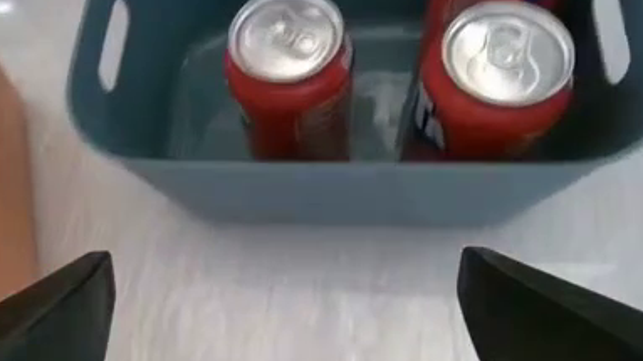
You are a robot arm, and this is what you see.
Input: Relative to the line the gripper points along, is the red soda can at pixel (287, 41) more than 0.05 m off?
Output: no
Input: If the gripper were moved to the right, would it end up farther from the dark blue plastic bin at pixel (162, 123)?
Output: yes
